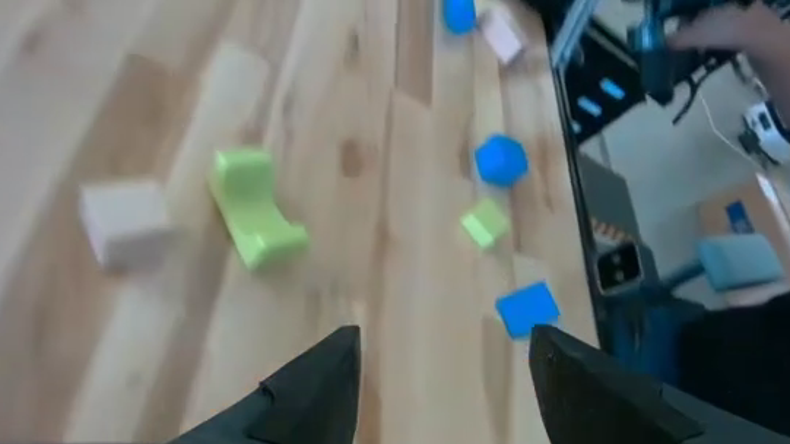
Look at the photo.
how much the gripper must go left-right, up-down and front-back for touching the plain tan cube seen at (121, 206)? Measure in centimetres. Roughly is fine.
The fingertips will meet the plain tan cube seen at (121, 206) after a gripper-frame move of 15 cm left, 0 cm up and 13 cm forward.
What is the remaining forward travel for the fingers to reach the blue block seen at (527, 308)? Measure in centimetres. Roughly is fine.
The approach-axis offset between the TCP and the blue block seen at (527, 308) is 23 cm.
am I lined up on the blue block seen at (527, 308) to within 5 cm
No.
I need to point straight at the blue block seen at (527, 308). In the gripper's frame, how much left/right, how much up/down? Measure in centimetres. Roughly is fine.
The in-plane displacement from the gripper axis to the blue block seen at (527, 308) amounts to 8 cm right and 9 cm down.
